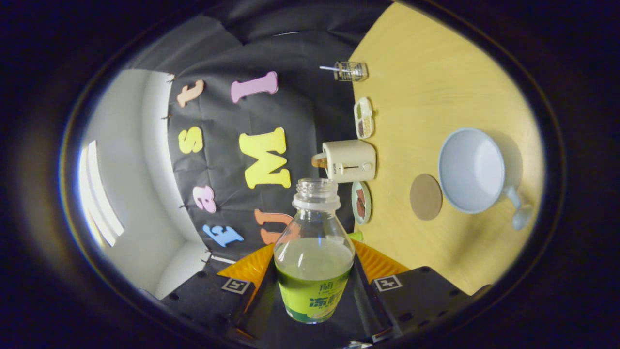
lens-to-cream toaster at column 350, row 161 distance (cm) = 46.4
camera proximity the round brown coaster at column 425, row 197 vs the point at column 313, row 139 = round brown coaster at column 425, row 197
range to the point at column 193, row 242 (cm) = 107.2
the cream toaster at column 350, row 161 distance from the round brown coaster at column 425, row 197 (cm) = 26.1
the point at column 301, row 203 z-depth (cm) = 10.6
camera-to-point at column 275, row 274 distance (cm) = 9.8
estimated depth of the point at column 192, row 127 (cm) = 74.2
